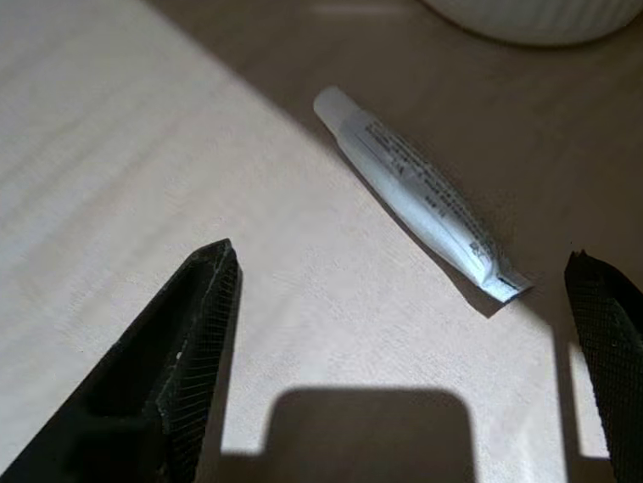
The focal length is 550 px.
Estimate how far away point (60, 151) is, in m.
0.148
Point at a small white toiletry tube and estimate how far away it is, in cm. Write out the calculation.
Position in the image: (421, 193)
Opposite edges: (397, 216), (442, 173)
Size in the image = sqrt((442 - 397)^2 + (216 - 173)^2) = 62 px
Actual size ≈ 1.6 cm
Depth = focal length * actual size / size in the image = 550 * 1.6 / 62 = 14.2 cm
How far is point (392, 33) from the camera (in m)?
0.170
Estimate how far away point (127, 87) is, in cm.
15.8
